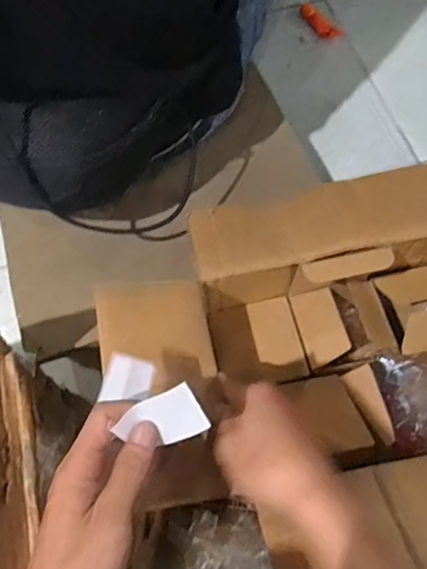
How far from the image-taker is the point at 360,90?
0.767 meters

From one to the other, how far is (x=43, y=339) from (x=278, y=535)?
31.7 centimetres

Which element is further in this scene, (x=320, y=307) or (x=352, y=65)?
(x=352, y=65)

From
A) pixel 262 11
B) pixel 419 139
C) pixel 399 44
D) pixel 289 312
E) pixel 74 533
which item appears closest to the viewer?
pixel 74 533

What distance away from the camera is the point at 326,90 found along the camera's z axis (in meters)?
0.774

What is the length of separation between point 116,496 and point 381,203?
400mm

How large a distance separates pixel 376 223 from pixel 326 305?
0.103 m

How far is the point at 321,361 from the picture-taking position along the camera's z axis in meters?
0.513

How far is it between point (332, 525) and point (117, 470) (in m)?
0.127

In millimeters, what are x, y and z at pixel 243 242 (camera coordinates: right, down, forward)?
(31, -45, 505)

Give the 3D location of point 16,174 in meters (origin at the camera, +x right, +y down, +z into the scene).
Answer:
(-0.185, -0.104, 0.449)

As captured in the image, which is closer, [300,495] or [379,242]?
[300,495]

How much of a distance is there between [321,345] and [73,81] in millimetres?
360

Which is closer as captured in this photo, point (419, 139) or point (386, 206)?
point (386, 206)

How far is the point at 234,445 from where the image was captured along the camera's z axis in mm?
334

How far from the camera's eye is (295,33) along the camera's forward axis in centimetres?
82.1

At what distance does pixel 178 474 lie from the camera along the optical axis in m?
0.377

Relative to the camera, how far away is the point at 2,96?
0.411m

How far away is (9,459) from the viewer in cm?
40.5

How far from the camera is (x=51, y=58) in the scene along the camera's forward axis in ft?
1.361

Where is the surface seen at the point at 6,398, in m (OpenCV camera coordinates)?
(-0.184, 0.101, 0.428)

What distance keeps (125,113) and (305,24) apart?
53.7 centimetres

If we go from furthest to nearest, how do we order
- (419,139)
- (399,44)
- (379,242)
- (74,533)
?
(399,44) → (419,139) → (379,242) → (74,533)
